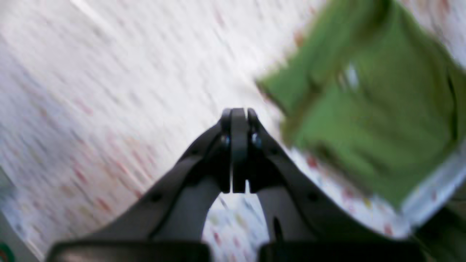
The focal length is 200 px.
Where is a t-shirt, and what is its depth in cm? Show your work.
Pixel: (379, 120)
Edges: (302, 37), (442, 162)
Size in pixels = √((442 − 302)² + (162 − 37)²) = 188 px
Real size ≈ 20.4 cm
Depth = focal length × real size ÷ size in pixels = 200 × 20.4 ÷ 188 = 21.7 cm
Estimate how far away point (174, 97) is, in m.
0.27
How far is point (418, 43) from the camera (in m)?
0.20
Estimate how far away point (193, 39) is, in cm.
25.6
